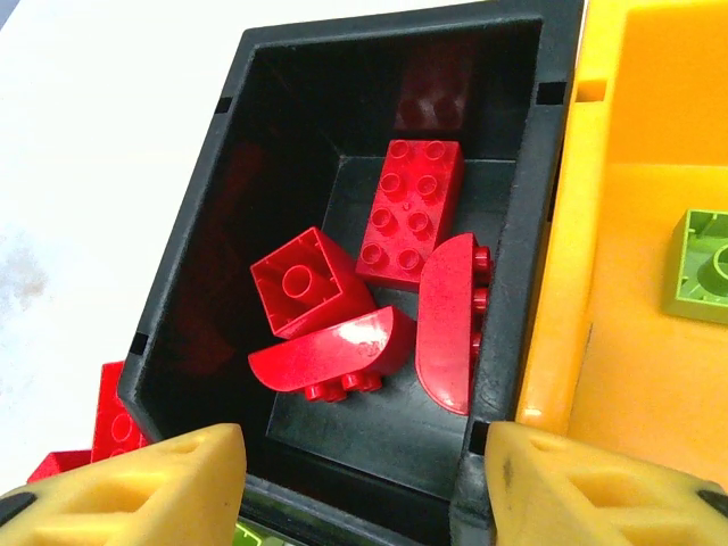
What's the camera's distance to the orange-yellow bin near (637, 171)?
6.9 inches
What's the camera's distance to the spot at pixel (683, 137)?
6.2 inches
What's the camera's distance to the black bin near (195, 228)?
6.0 inches
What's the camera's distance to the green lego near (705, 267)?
5.6 inches
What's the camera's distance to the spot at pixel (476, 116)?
6.8 inches
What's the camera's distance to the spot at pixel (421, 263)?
6.9 inches
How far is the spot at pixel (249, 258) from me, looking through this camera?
7.0 inches
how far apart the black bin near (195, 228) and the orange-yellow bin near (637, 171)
6.7 inches
